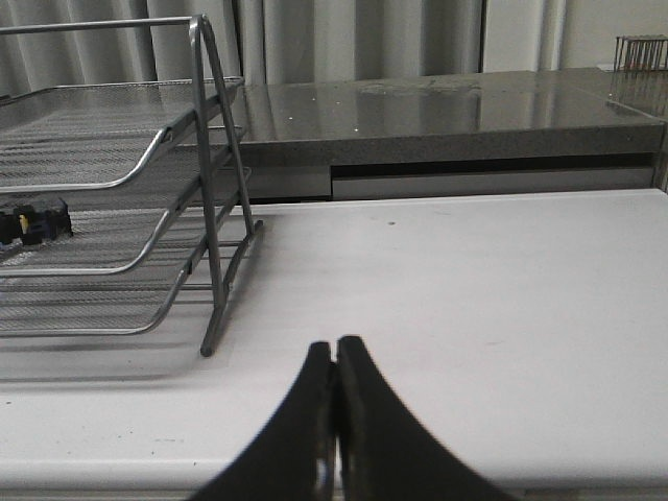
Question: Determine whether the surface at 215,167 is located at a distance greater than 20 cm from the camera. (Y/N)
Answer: Y.

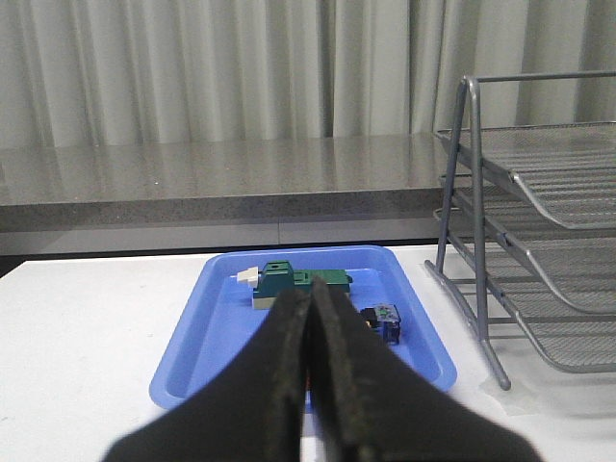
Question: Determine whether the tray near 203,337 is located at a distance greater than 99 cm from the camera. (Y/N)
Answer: N.

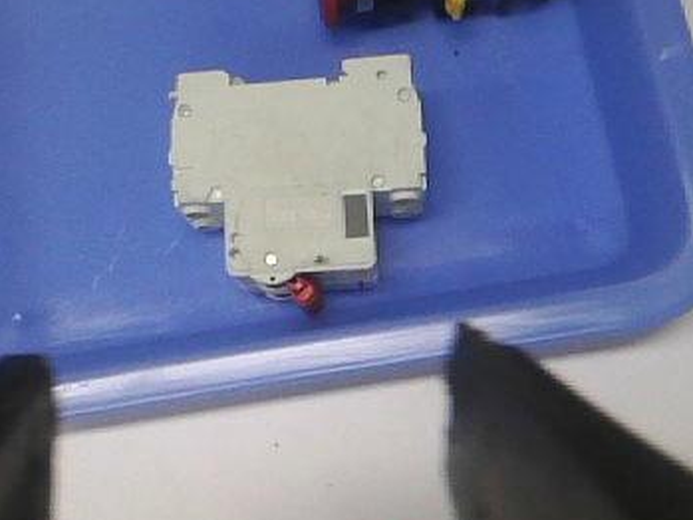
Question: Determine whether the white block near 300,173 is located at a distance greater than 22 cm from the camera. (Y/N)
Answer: Y.

